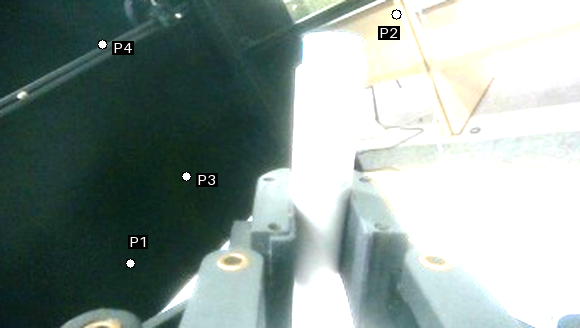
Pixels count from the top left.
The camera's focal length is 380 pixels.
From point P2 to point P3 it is 1.02 meters.
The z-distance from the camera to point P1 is 1.23 meters.
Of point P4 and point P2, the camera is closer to point P4.
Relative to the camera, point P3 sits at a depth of 1.36 meters.
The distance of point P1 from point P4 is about 0.71 meters.
